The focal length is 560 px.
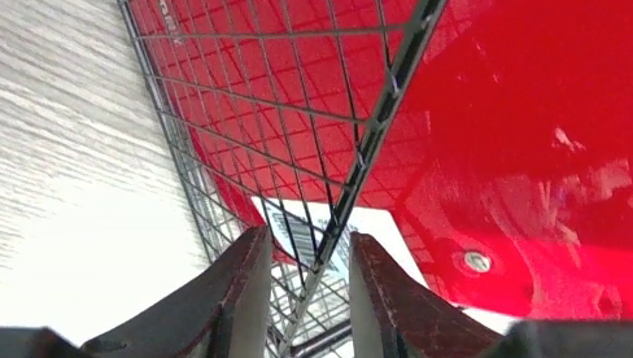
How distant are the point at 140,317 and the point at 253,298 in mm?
26

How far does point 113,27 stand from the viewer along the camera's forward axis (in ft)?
0.709

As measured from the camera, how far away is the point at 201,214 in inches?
9.40

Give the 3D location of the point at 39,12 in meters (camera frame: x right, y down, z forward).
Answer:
(-0.101, -0.061, 0.203)

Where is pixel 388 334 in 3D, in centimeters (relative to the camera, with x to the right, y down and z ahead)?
(1.0, 2.2, 7.8)

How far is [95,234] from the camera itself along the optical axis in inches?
8.96

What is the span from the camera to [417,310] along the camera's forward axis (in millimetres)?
89

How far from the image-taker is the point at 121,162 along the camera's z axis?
227 millimetres

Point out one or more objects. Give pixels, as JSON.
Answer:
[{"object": "rim wire", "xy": [417, 27]}]

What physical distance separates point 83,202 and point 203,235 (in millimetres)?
51

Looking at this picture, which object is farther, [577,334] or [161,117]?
[161,117]

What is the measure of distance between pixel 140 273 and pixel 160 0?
0.380 feet

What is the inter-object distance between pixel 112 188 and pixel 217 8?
0.102 m

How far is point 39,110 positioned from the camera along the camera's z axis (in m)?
0.209

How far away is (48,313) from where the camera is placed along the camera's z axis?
0.224m

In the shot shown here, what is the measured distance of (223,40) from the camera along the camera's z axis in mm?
165

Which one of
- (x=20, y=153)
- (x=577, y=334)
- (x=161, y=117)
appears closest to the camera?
(x=577, y=334)
